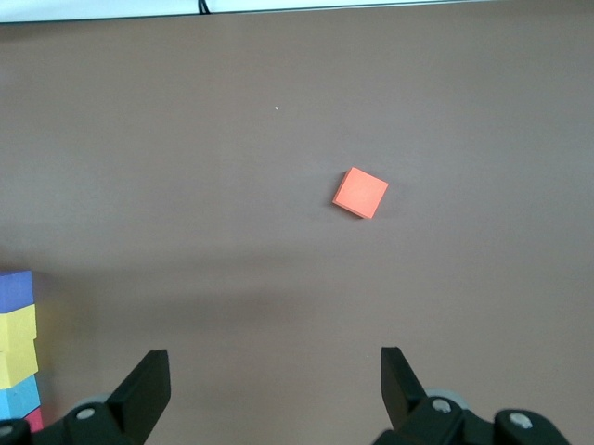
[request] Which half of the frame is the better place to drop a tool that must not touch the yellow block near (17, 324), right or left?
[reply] right
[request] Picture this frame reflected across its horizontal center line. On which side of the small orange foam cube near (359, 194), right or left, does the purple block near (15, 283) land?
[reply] left
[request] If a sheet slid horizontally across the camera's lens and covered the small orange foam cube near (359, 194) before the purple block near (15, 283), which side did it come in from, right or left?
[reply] right
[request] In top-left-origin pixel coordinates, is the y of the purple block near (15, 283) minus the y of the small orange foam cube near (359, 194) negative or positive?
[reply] positive
